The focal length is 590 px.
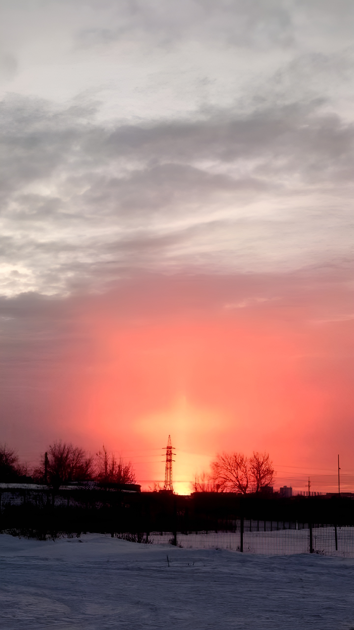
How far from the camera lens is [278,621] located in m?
9.96

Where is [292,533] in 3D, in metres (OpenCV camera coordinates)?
(7.26, 13.73, 37.28)

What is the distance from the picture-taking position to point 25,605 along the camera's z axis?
11195 millimetres

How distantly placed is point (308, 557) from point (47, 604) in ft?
37.7

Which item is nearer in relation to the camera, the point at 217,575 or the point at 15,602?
the point at 15,602

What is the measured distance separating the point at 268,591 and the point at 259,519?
141ft

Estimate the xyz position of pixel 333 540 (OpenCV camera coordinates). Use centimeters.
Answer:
(848, 1219, 3209)

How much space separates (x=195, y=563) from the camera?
1841 cm

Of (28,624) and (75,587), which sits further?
(75,587)

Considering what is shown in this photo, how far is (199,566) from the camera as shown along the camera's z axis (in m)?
17.7

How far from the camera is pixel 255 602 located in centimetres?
1180

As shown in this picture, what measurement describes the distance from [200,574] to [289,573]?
2556 millimetres

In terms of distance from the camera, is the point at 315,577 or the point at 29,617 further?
the point at 315,577

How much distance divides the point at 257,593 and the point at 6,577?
633cm

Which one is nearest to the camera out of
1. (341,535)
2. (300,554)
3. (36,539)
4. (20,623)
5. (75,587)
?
(20,623)

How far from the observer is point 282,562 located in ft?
61.7

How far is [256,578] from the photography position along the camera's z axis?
1533cm

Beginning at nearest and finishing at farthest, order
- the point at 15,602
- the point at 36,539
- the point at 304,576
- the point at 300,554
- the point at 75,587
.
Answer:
the point at 15,602, the point at 75,587, the point at 304,576, the point at 300,554, the point at 36,539

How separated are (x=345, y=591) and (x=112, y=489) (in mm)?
46349

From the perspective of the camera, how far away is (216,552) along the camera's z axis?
2092 centimetres

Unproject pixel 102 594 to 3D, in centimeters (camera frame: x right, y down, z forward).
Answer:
(-157, 592, 1258)

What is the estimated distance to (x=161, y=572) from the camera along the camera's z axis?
16516mm

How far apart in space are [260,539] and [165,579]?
17.0 meters
